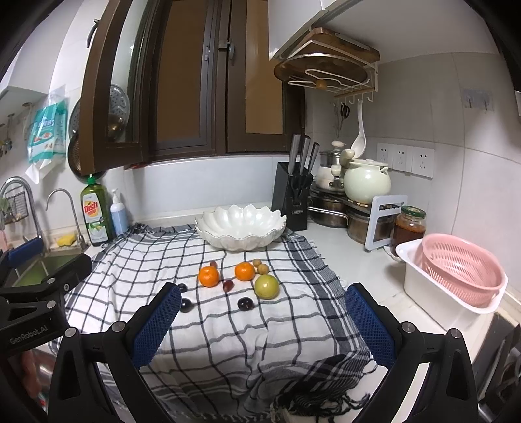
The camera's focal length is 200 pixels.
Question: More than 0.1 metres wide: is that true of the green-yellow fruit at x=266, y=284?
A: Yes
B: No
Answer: B

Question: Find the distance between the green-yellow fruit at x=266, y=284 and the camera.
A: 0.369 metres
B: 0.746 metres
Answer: A

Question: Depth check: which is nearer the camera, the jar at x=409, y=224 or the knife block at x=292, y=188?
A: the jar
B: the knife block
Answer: A

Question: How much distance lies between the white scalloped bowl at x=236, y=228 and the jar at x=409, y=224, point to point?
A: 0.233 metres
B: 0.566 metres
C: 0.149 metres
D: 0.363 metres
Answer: B

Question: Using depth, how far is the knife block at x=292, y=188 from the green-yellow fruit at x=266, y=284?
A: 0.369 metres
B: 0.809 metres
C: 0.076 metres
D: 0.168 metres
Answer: A

